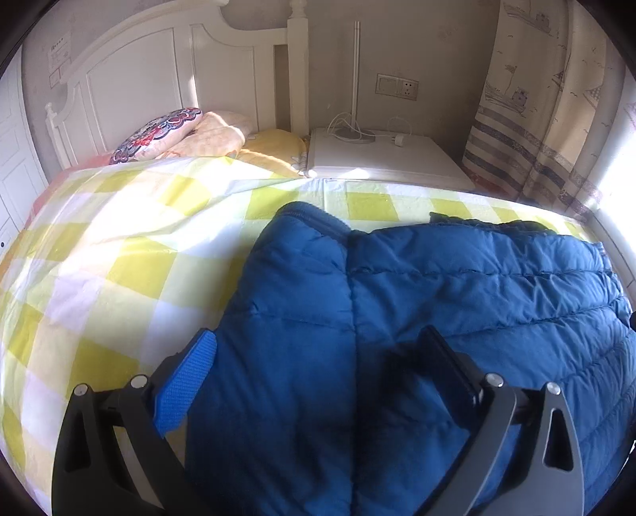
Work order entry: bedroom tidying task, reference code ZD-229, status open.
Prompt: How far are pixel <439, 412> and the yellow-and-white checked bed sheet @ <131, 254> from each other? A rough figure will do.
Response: ~25 cm.

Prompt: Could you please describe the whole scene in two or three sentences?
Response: This is a bedroom with a bed against a grey wall, a white headboard, several pillows and a yellow-and-white checked cover. A blue quilted item lies on the bed in front of the black gripper. Beside the bed are a white nightstand with a cable on top and a patterned curtain, with bright light coming in from the right.

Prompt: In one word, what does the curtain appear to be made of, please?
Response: Fabric

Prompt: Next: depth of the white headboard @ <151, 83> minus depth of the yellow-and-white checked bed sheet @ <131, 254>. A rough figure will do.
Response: ~45 cm.

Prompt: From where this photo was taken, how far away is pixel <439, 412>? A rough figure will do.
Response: ~8 cm.

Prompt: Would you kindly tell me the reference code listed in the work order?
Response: The reference code listed is ZD-229.

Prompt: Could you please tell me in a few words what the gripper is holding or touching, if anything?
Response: Apparently touching the blue quilted item

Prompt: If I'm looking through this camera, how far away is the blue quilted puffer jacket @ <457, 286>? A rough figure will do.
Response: ~13 cm.

